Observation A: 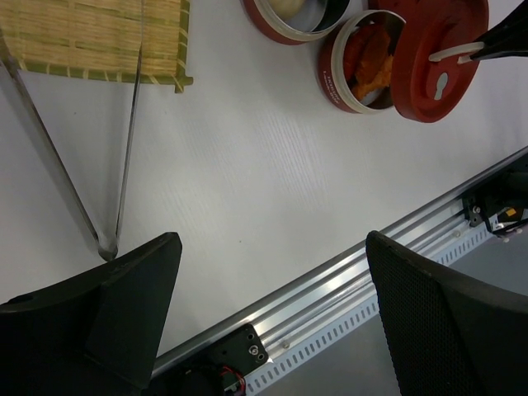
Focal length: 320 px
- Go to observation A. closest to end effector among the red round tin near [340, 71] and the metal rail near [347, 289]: red round tin
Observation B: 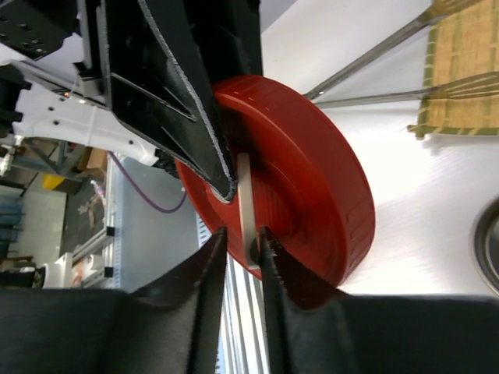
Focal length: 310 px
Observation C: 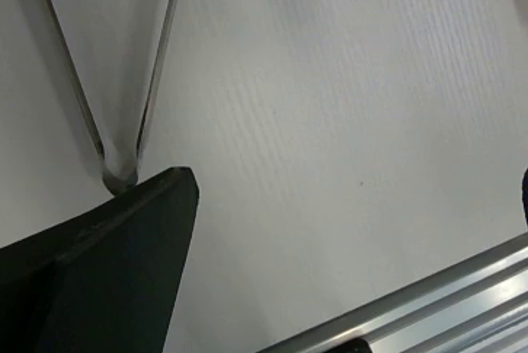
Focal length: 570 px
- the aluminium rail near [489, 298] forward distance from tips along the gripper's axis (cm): 9.2
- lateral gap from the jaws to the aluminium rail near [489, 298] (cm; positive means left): -10.7
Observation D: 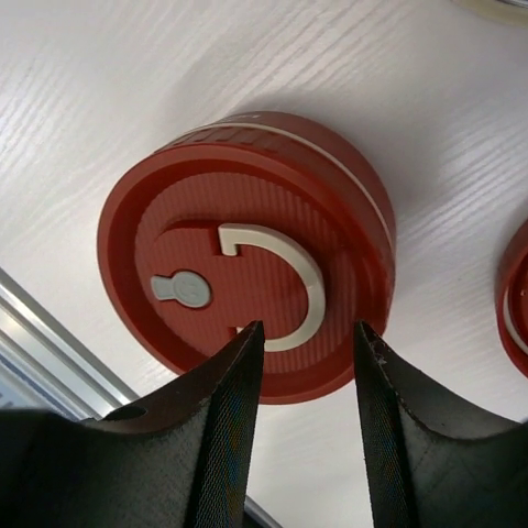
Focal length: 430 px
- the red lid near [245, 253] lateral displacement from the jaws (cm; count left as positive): 2.1
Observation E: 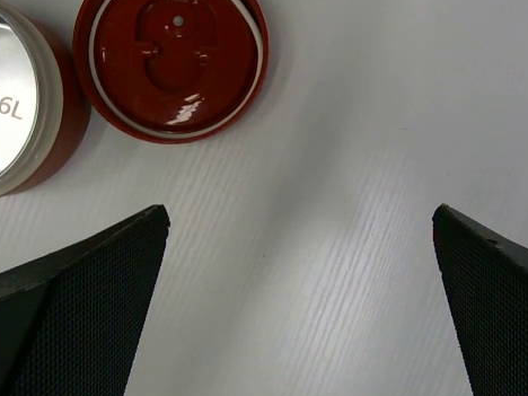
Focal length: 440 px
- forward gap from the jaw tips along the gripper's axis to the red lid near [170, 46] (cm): 14.5
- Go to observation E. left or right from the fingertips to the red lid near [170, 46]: left
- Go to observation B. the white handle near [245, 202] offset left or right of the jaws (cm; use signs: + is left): -0.2
